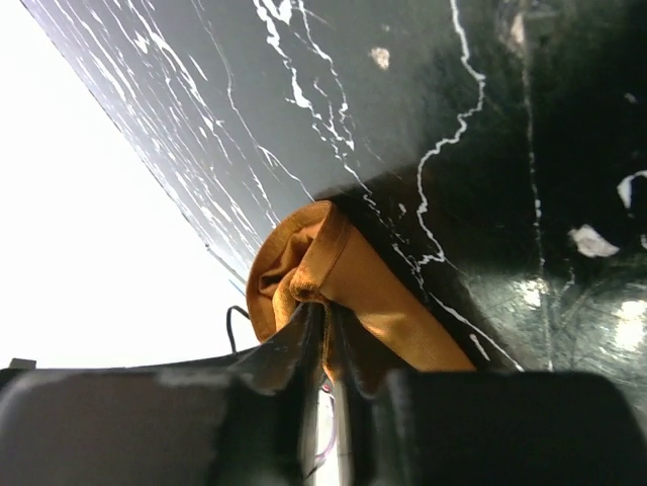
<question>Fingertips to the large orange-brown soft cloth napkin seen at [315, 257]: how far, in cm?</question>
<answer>Looks like 3 centimeters.</answer>
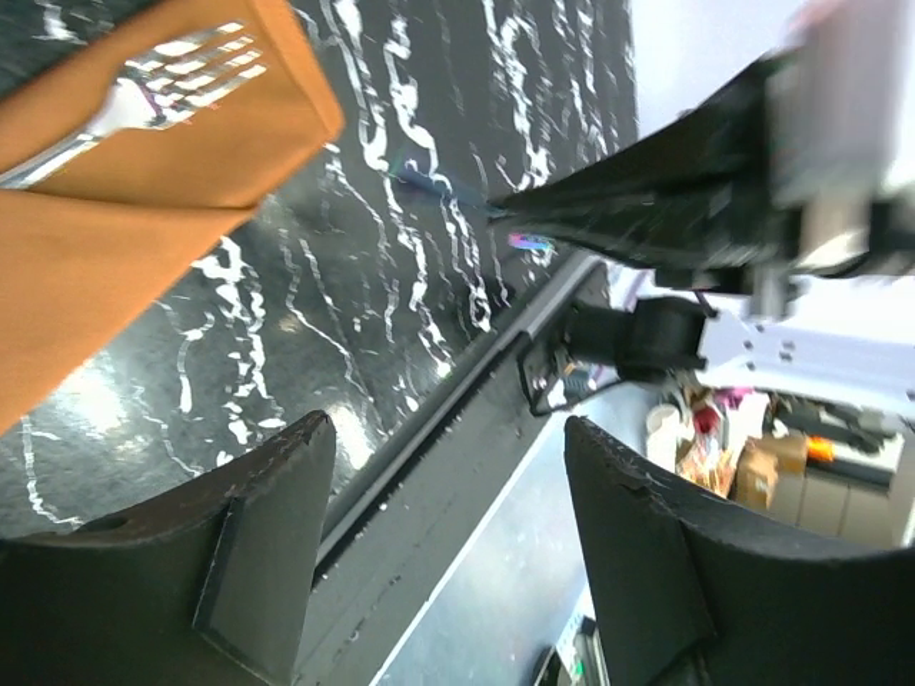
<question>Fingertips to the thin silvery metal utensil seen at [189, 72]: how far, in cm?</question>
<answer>Looks like 20 centimeters.</answer>
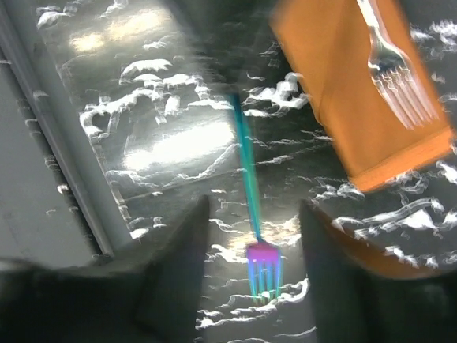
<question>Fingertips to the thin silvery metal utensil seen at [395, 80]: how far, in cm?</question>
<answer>Looks like 16 centimeters.</answer>
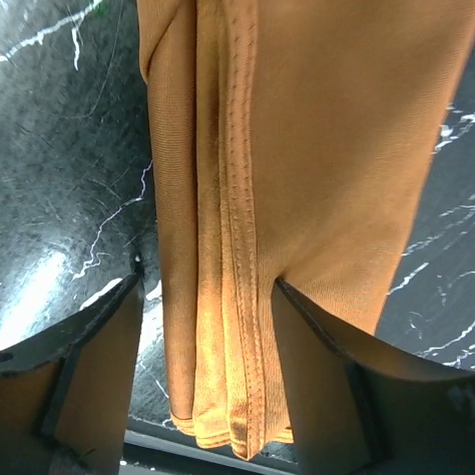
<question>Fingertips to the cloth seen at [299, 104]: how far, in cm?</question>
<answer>Looks like 7 centimeters.</answer>
